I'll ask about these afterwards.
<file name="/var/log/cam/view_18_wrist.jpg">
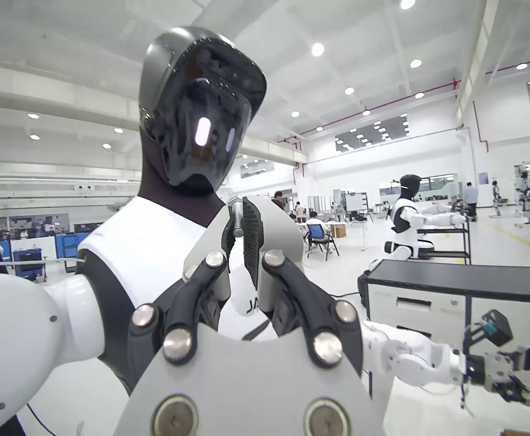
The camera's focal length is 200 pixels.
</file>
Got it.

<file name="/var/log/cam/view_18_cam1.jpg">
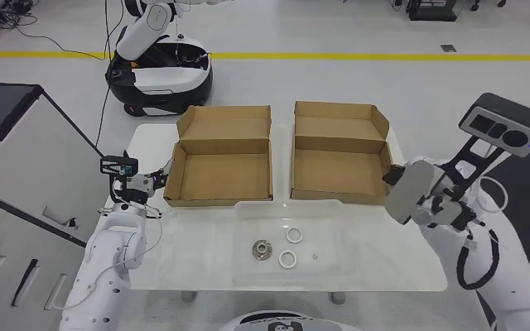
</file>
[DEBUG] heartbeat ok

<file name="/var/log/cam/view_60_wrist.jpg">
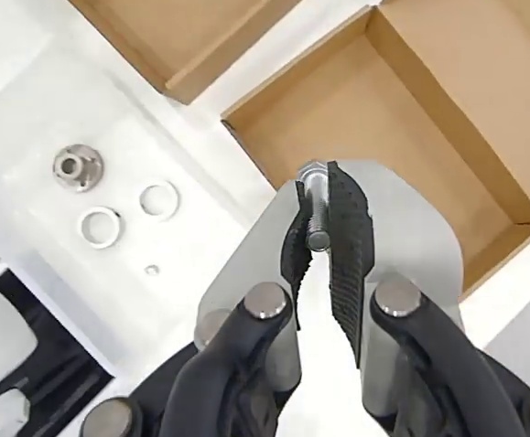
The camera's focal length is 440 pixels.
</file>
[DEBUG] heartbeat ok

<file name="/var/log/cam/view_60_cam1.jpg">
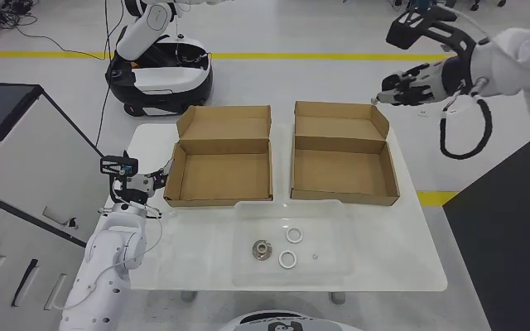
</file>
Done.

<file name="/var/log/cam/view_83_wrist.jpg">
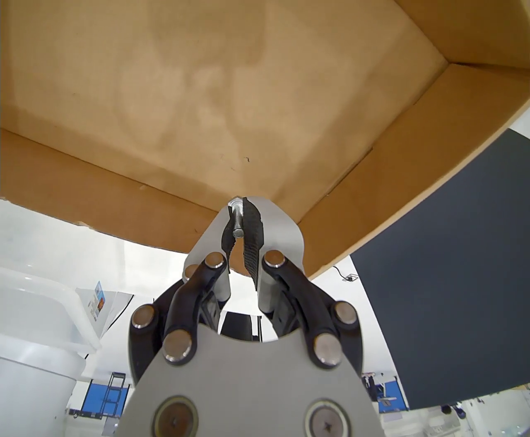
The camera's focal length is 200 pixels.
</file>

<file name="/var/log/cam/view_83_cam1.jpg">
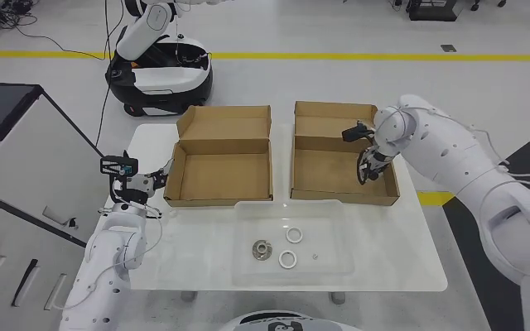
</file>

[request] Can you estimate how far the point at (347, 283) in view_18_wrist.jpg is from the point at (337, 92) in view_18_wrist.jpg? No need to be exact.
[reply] Just about 4.5 m.
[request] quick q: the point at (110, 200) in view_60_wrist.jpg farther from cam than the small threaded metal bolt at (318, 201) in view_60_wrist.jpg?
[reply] Yes
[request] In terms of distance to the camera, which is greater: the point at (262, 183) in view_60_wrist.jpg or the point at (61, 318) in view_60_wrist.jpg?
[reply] I'd go with the point at (262, 183) in view_60_wrist.jpg.
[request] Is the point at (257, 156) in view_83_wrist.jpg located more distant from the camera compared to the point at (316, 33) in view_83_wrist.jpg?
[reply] Yes
